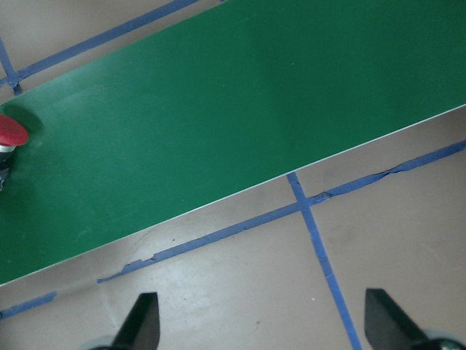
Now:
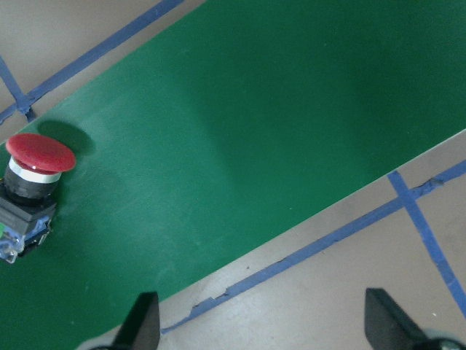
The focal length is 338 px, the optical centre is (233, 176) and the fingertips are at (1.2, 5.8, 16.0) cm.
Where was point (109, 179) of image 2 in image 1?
[52, 156]
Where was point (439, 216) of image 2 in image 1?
[326, 222]
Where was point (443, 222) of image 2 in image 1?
[328, 227]
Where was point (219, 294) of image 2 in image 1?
[147, 258]
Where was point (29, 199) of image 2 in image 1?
out of view
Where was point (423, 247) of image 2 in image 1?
[311, 244]
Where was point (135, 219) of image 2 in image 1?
[68, 190]
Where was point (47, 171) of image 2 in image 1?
[4, 144]
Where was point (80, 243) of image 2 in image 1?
[23, 202]
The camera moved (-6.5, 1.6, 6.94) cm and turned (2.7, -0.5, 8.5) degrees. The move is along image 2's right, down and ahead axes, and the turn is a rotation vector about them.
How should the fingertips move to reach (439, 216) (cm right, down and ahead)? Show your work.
Same point in image 1: (326, 222)
Lens distortion: small
With the camera's turn undone = (326, 222) rotated by (-2.7, 0.5, -8.5) degrees = (337, 224)
Parallax in x = 337 - 439 = -102 px
Pixels from centre = 337 - 233 = 104 px
Depth = (focal length × move right - pixels from centre × move ahead) / parallax = (338 × (-6.5) - 104 × 6.94) / (-102) = (-2197 - 721.76) / (-102) = -2918.76 / (-102) = 28.6 cm
Right of the camera = (x - centre x) × depth / focal length = (439 - 233) × 28.6 / 338 = 17.4 cm
Down from the camera = (y - centre y) × depth / focal length = (216 - 176) × 28.6 / 338 = 3.4 cm
From the fingertips = (right, down, depth) - fingertips = (17.4, 3.4, 28.6) - (1.2, 5.8, 16.0) = (16.2, -2.4, 12.6) cm
If I closed now, would that point be between the fingertips? no
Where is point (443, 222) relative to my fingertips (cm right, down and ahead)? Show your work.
Same point in image 1: (328, 227)
Lens distortion: small
With the camera's turn undone = (328, 227) rotated by (-2.7, 0.5, -8.5) degrees = (340, 228)
Parallax in x = 340 - 443 = -103 px
Pixels from centre = 340 - 233 = 107 px
Depth = (focal length × move right - pixels from centre × move ahead) / parallax = (338 × (-6.5) - 107 × 6.94) / (-103) = (-2197 - 742.58) / (-103) = -2939.58 / (-103) = 28.5 cm
Right of the camera = (x - centre x) × depth / focal length = (443 - 233) × 28.5 / 338 = 17.7 cm
Down from the camera = (y - centre y) × depth / focal length = (222 - 176) × 28.5 / 338 = 3.9 cm
From the fingertips = (right, down, depth) - fingertips = (17.7, 3.9, 28.5) - (1.2, 5.8, 16.0) = (16.5, -1.9, 12.5) cm
If I closed now, would that point be between the fingertips? no
